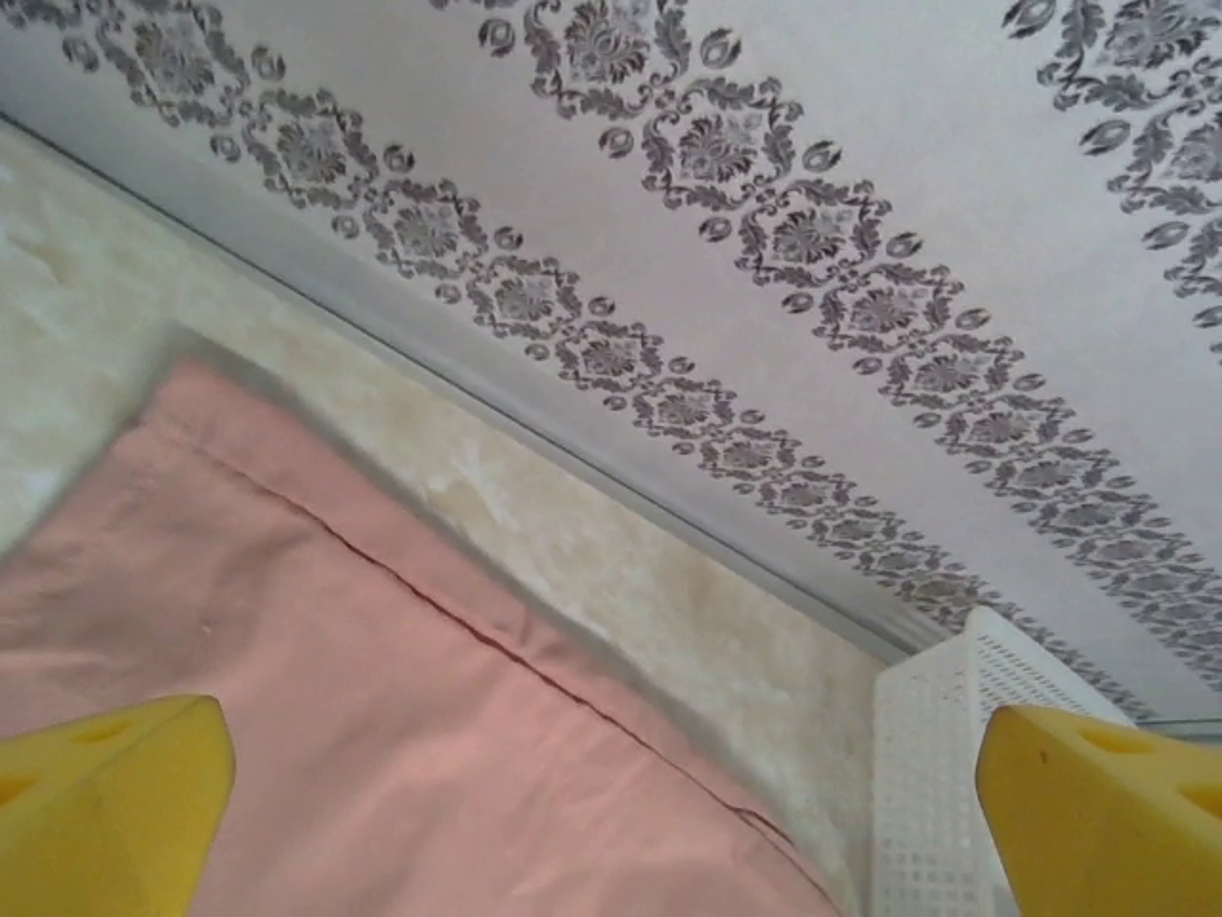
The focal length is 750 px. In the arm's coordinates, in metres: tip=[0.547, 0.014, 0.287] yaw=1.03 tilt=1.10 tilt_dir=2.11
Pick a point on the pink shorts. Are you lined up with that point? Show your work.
Pink shorts: pixel (382, 746)
Spot straight below the gripper: (113, 790)
Error right in the picture ~ 0.104 m
Error up in the picture ~ 0.023 m
Picture right, in the arm's axes = (cos(yaw), sin(yaw)) = (cos(1.03), sin(1.03)) = (0.515, 0.857)
Picture up, in the arm's axes = (-sin(yaw), cos(yaw)) = (-0.857, 0.515)
Move = error right * picture right + error up * picture up = 0.104 * (0.515, 0.857) + 0.023 * (-0.857, 0.515) = (0.034, 0.101) m
New position = tip + move = (0.547, 0.014) + (0.034, 0.101) = (0.581, 0.115) m
Distance to move = sqrt(0.034**2 + 0.101**2) = 0.107 m
Lined up (within 0.02 m)? 0.107 >= 0.02, so no
